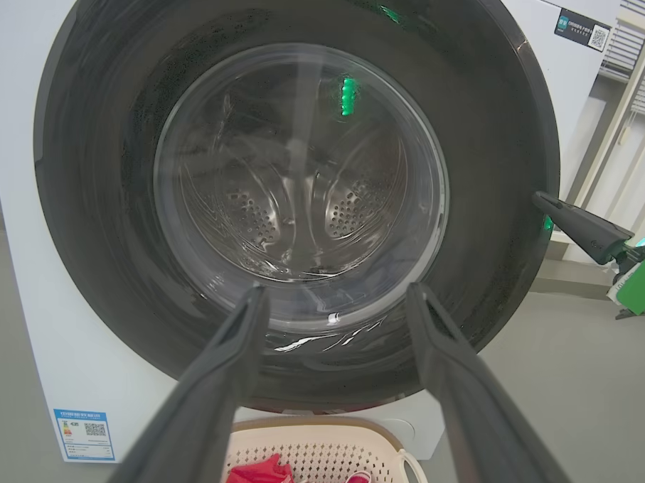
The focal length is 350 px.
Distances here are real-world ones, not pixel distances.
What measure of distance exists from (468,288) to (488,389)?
1.155ft

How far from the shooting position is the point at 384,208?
1.391 feet

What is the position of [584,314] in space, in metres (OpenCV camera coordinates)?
(1.100, 0.305, 1.331)

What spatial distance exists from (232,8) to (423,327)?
32.2 cm

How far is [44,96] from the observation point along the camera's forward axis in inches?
12.30

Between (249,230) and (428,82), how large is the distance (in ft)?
0.857

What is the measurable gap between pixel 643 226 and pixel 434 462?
1.711m

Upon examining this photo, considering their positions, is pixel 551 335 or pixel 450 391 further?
pixel 551 335

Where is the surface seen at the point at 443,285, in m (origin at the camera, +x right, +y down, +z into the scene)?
(0.145, 0.053, 0.400)

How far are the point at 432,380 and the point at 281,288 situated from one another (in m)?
0.396

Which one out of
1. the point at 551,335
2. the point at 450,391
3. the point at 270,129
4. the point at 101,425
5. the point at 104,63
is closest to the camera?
the point at 450,391

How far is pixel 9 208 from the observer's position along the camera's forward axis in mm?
373

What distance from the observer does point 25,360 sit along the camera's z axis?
716 millimetres

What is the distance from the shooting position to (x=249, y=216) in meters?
0.436

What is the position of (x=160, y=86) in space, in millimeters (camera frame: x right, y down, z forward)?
(-147, -141, 332)

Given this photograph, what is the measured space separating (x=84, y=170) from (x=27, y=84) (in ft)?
0.302

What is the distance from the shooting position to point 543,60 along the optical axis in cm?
35.5

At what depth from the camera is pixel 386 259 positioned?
44.5 centimetres

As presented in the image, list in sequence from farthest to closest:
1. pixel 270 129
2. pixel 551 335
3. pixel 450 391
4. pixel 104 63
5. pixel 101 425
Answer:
pixel 551 335 → pixel 101 425 → pixel 270 129 → pixel 104 63 → pixel 450 391

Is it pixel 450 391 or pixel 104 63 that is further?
pixel 104 63

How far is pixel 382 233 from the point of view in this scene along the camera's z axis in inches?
17.21

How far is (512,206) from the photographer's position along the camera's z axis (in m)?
0.338

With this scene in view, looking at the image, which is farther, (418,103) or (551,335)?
(551,335)
